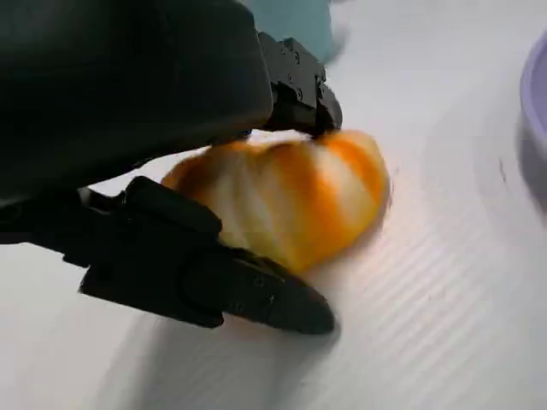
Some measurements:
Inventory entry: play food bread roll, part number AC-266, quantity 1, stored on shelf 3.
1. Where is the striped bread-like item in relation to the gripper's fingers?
The striped bread-like item is between the gripper's two black fingers.
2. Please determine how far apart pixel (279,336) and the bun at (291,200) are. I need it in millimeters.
About 53mm
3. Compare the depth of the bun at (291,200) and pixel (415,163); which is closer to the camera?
The bun at (291,200)
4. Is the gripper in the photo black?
Yes, it is.
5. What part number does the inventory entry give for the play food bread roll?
The part number given is AC-266.
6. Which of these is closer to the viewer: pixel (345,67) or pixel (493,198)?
Pixel (493,198)
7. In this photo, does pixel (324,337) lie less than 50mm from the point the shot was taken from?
No
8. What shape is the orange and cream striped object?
Rounded and oval
